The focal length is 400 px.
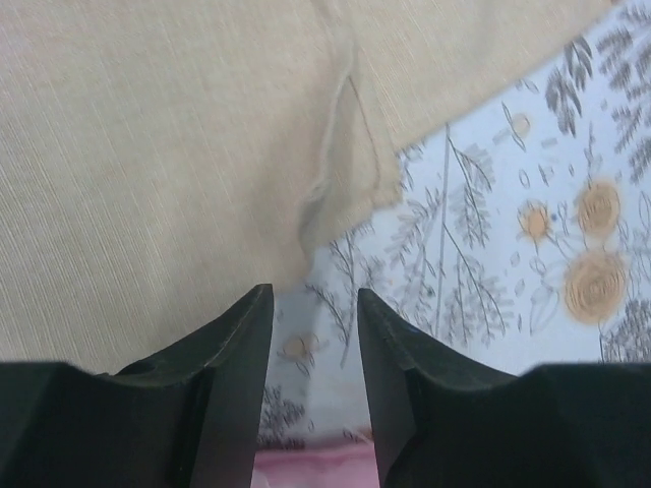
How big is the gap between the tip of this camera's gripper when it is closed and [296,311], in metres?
0.032

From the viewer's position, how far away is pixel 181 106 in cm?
15.7

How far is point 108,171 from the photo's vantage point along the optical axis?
6.09 inches

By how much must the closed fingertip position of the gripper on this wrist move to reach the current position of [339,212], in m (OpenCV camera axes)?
(0.011, -0.033, 0.026)

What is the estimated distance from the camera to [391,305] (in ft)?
0.617

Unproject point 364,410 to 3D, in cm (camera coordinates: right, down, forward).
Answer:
(2.3, 7.9, 19.3)

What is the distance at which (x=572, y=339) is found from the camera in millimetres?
213

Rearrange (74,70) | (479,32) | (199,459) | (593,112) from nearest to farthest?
1. (199,459)
2. (74,70)
3. (479,32)
4. (593,112)

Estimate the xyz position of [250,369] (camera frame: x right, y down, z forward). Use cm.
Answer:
(-1.7, 3.2, 10.4)

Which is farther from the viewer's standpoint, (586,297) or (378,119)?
(586,297)

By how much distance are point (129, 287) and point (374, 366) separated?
110 mm

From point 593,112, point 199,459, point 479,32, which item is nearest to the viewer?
point 199,459

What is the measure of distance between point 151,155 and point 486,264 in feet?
0.527

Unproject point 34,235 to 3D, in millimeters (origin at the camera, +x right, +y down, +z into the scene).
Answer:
(-110, -5, 152)

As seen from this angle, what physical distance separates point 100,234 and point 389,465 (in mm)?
135

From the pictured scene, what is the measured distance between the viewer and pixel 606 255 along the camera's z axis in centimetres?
21.1

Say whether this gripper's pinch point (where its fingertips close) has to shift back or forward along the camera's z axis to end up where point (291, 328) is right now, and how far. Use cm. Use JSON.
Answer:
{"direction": "forward", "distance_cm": 3.0}

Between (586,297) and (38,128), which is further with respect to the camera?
(586,297)

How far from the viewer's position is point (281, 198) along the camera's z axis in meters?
0.169

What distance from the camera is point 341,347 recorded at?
18.6 centimetres

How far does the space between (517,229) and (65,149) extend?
0.203m

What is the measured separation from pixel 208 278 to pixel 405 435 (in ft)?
0.388

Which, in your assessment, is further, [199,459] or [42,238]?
[42,238]

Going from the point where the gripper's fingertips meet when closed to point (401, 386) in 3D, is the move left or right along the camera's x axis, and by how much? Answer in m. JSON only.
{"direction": "right", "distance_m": 0.017}

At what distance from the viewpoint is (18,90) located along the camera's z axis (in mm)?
145

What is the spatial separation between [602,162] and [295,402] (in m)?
0.195

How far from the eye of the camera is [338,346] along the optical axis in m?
0.185
